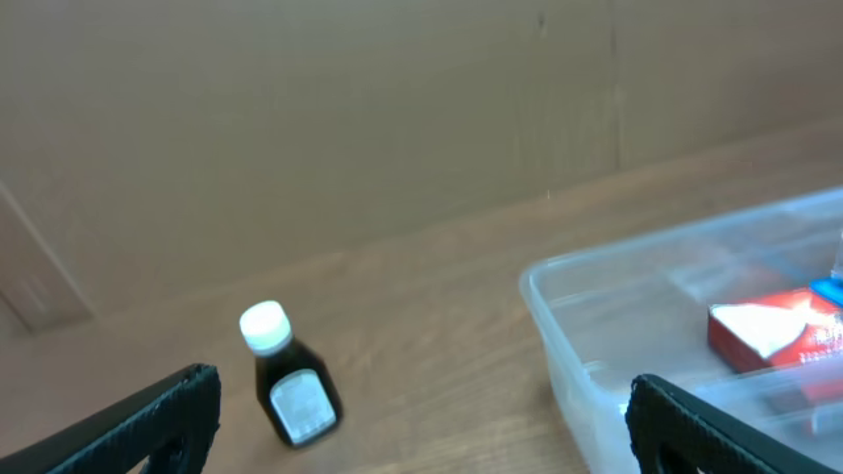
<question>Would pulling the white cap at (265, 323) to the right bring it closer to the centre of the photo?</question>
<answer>yes</answer>
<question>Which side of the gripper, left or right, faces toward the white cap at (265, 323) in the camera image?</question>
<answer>left</answer>
